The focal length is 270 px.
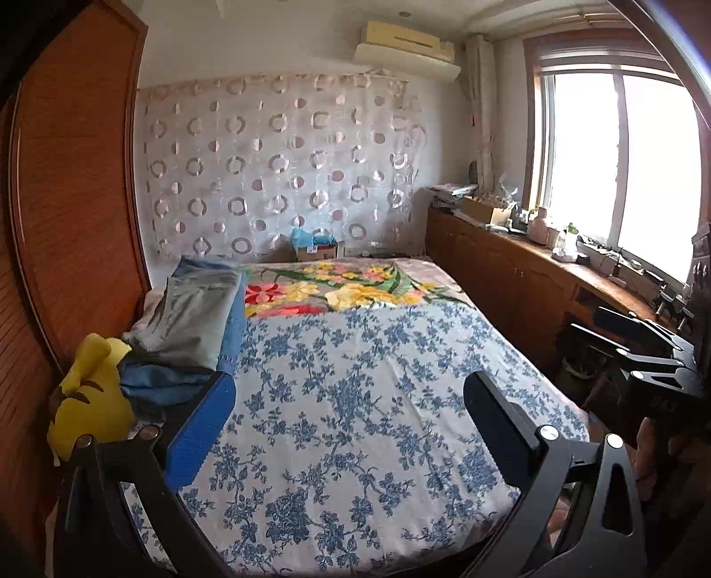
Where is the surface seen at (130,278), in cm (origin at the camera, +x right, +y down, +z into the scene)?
(-93.8, -9.3, 90.5)

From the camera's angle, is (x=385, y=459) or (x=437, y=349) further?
(x=437, y=349)

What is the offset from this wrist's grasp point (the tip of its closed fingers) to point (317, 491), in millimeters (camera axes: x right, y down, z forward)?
(-34, 171, 113)

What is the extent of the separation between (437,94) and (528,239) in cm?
142.9

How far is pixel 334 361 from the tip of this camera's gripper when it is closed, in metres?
0.32

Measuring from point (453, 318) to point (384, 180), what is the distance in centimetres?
174.9

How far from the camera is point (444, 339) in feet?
1.66

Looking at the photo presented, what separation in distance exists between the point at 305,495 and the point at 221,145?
210.2cm

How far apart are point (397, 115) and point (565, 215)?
57.91 inches

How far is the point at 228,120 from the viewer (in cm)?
153.5

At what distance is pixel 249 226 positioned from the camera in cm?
195.6

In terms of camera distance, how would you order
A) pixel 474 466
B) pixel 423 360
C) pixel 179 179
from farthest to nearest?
pixel 179 179 > pixel 423 360 > pixel 474 466

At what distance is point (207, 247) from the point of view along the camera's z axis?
1933mm

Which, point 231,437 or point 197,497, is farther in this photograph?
point 231,437

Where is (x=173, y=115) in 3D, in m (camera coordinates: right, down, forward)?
(-1.295, -1.361, 1.380)

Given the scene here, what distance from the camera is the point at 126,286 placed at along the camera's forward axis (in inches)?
34.35

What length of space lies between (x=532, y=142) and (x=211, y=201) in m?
2.42

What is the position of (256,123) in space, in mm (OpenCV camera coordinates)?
(-664, -1265, 1605)

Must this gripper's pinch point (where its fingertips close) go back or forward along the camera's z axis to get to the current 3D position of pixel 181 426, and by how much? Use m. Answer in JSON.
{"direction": "back", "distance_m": 0.061}

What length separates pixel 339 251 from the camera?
6.968ft

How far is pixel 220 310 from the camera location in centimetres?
34.9

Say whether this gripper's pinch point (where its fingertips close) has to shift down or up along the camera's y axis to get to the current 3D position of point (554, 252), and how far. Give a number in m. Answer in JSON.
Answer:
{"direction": "up", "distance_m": 0.305}

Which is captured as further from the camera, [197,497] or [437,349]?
[437,349]

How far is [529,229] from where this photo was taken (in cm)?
153.9

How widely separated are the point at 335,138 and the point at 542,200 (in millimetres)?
1623

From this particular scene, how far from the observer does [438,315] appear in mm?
588

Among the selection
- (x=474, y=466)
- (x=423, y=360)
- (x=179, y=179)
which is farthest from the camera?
(x=179, y=179)
